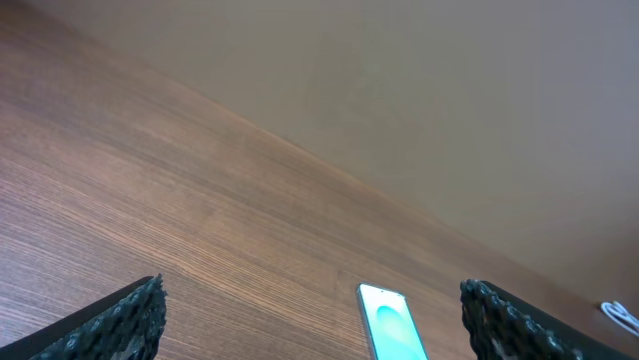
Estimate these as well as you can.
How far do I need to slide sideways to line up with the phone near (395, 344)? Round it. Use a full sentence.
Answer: The arm's lateral step to align the jaws with the phone near (395, 344) is 8 cm right.
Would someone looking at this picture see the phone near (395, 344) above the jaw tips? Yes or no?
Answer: No.
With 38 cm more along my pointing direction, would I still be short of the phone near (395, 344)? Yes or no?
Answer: no
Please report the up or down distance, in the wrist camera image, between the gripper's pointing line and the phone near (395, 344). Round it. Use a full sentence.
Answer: Relative to where the jaws point in the wrist view, the phone near (395, 344) is 23 cm down.
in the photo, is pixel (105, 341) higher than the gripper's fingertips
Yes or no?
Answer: No.
